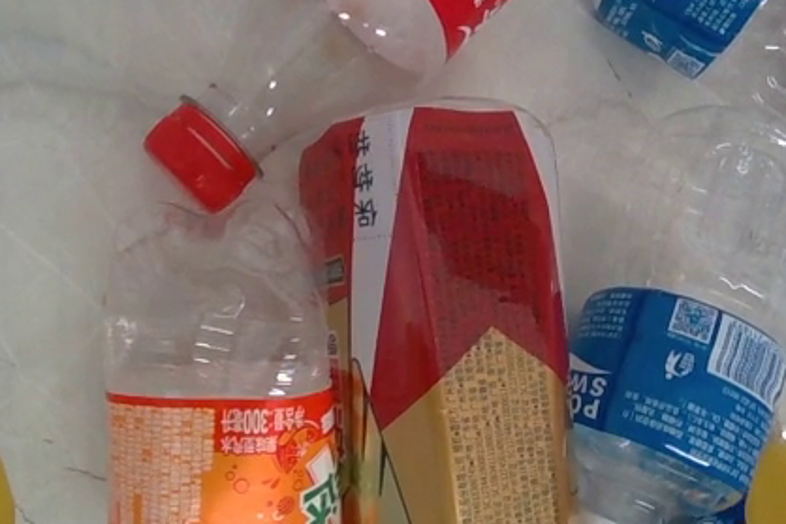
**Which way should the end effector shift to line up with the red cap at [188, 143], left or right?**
left

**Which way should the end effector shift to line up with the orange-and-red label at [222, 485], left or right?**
left

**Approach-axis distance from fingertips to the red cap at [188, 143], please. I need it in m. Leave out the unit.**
0.117

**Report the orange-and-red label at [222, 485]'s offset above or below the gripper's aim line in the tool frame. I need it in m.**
0.057 down

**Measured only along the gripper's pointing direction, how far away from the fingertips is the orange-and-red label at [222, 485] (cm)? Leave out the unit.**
5.3

